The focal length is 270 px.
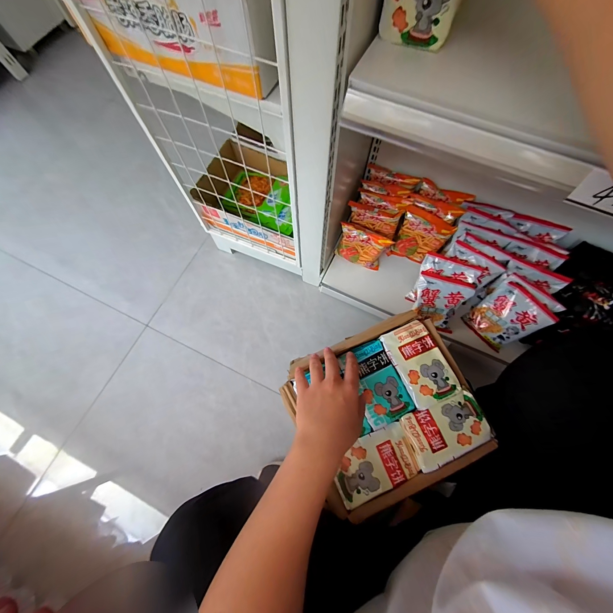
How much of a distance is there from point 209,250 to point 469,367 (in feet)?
2.972

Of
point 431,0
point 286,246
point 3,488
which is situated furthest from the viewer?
point 3,488

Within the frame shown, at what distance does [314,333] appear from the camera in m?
0.859

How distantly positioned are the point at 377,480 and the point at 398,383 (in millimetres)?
154

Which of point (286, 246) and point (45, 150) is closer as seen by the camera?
point (286, 246)

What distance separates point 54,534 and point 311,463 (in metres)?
0.977

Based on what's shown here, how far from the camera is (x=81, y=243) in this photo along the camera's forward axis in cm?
93.2

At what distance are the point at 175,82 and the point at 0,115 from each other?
1488 mm

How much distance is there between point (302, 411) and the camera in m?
0.367

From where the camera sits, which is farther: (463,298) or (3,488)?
(3,488)

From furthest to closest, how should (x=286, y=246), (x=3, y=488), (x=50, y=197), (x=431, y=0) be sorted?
(x=50, y=197) → (x=3, y=488) → (x=286, y=246) → (x=431, y=0)

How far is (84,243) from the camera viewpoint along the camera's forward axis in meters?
0.933

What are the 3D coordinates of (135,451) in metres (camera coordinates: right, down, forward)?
(-0.484, 0.409, 0.761)

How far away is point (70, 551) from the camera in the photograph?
30.59 inches

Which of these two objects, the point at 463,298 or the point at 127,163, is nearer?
the point at 463,298

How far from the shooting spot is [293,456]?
12.70 inches

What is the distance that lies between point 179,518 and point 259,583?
0.168 meters

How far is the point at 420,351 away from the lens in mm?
471

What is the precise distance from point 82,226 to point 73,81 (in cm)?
97.8

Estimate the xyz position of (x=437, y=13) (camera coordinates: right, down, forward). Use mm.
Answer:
(150, -335, 307)

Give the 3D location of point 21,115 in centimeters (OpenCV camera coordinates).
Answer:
(-132.0, -88.4, 124.5)

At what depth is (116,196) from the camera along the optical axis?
41.06 inches

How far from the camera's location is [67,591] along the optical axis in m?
0.697
